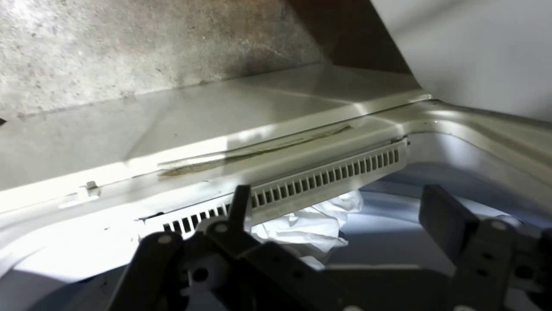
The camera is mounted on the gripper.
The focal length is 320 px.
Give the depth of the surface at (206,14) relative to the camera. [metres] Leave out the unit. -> 0.624
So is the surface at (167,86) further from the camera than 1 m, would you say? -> no
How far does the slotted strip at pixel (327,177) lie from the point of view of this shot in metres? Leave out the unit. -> 0.361
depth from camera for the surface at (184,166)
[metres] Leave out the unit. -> 0.325
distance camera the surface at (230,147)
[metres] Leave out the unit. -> 0.349
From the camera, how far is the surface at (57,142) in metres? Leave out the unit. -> 0.406
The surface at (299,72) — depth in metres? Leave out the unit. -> 0.678
